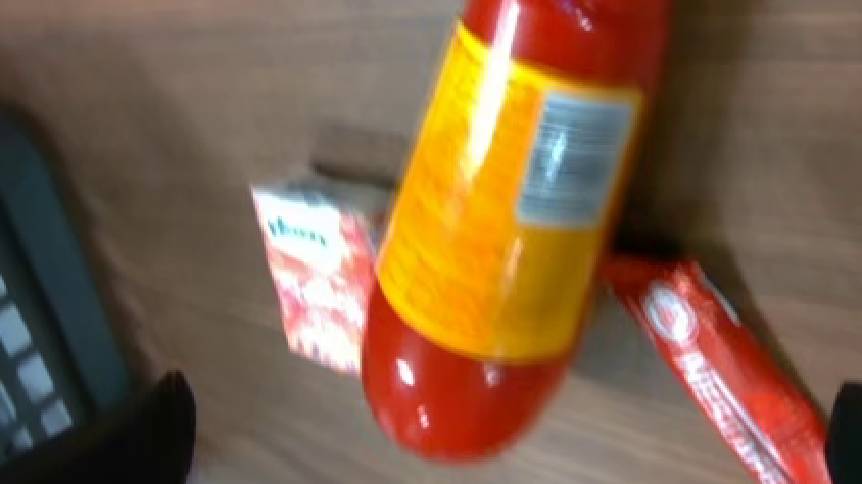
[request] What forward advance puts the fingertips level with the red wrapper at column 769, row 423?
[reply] 64mm or so.
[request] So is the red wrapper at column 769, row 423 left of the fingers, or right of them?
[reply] My answer: right.
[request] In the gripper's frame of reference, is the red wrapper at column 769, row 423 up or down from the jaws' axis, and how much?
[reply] It's 67mm down.
